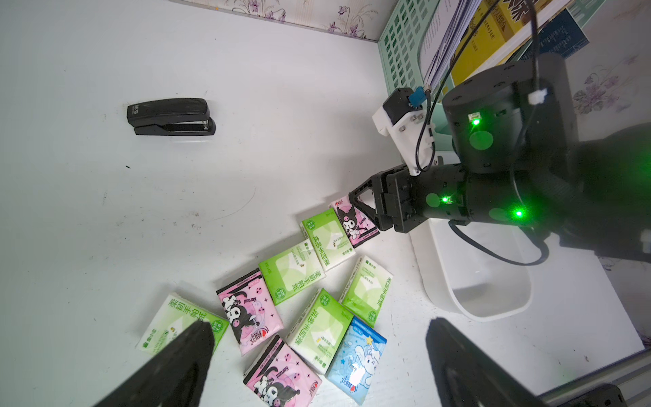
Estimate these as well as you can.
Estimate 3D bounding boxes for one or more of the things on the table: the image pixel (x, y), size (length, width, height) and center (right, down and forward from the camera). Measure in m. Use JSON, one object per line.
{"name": "black stapler", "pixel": [176, 116], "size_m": [0.103, 0.029, 0.045], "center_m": [-0.217, -0.113, 0.322]}

